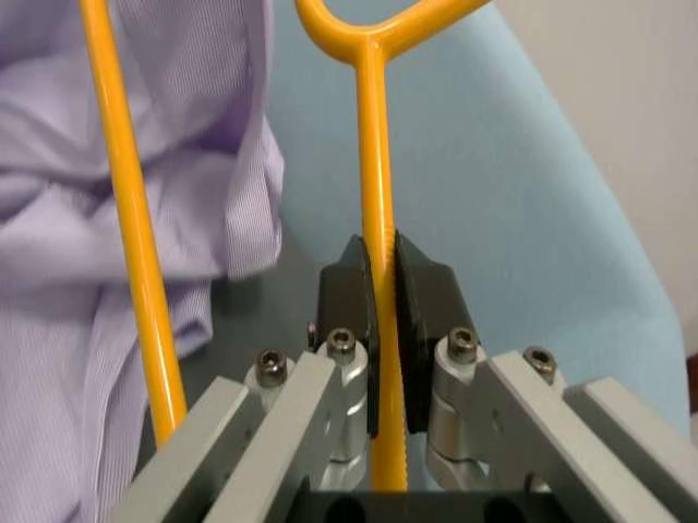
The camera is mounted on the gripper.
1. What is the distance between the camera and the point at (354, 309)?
10.0 cm
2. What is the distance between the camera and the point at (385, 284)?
12.3 cm
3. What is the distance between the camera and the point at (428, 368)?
9.3 cm
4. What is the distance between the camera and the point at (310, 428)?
6.7 cm
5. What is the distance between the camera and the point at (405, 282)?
11.0 cm
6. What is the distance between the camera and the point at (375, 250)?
12.6 cm
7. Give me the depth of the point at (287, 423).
6.6 cm
